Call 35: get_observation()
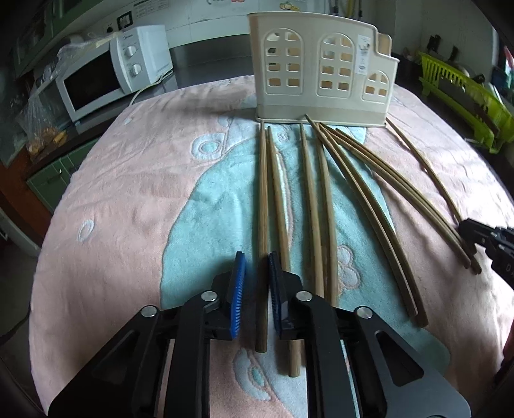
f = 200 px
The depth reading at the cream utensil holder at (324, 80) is 18.7 cm.
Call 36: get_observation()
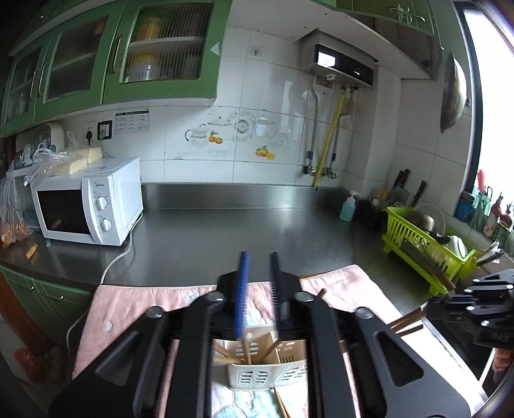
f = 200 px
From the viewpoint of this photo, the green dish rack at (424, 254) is 51.3 cm away.
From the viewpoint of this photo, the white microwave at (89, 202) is 43.7 cm away.
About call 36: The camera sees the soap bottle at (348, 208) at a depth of 96.1 cm.
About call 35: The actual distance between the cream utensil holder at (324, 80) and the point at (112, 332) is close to 31.4 cm.
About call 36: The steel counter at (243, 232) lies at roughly 76.8 cm from the camera.
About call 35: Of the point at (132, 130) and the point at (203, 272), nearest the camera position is the point at (203, 272).
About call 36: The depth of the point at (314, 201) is 108.8 cm.
